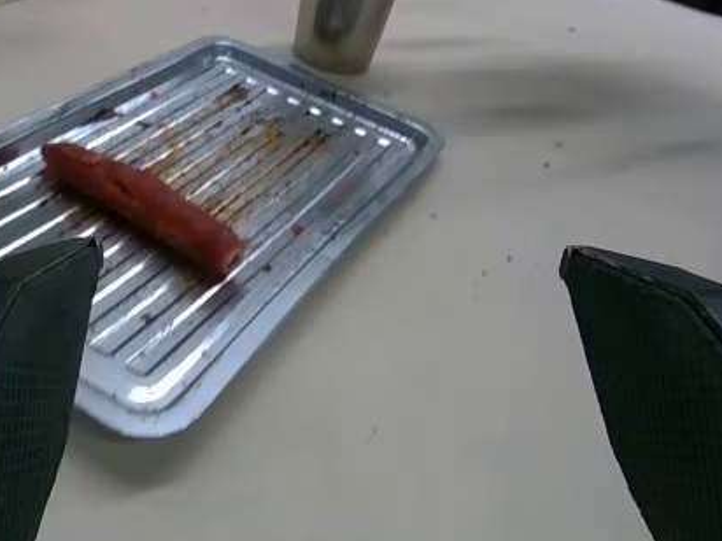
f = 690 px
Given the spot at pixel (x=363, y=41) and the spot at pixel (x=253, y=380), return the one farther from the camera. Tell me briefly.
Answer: the spot at pixel (x=363, y=41)
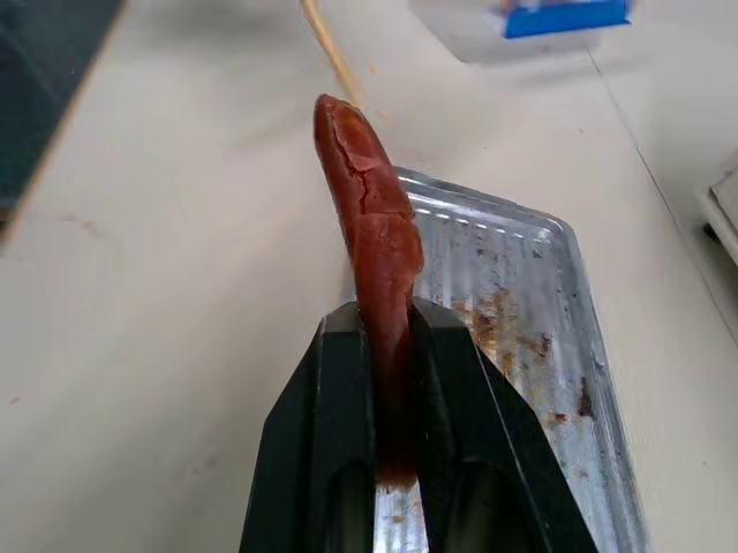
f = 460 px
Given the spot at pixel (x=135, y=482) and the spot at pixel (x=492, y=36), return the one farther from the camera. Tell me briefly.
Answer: the spot at pixel (x=492, y=36)
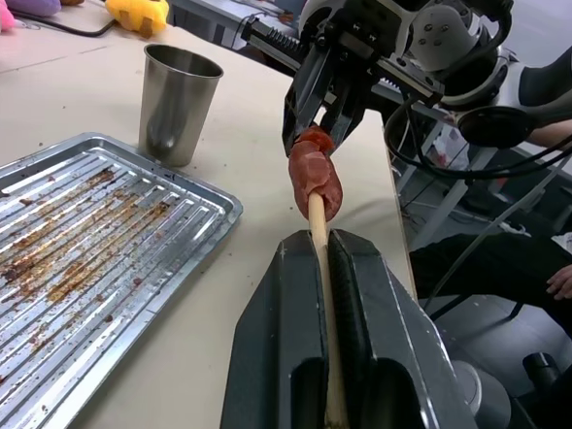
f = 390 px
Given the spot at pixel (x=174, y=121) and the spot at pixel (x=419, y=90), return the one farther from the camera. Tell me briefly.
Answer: the spot at pixel (x=174, y=121)
